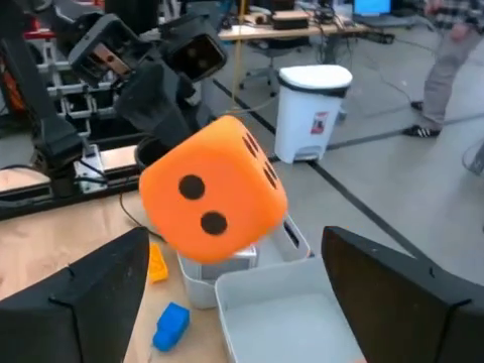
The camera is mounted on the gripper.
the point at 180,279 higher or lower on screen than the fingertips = Lower.
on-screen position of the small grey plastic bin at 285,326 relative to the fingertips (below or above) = Below.
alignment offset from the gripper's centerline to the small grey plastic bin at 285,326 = 10.9 cm to the right / 30.4 cm down.
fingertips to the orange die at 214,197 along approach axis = 9.4 cm.
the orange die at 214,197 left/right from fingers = 0.4 cm to the left.
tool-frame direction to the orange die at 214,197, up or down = Down.
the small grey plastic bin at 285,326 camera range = 47.1 cm.
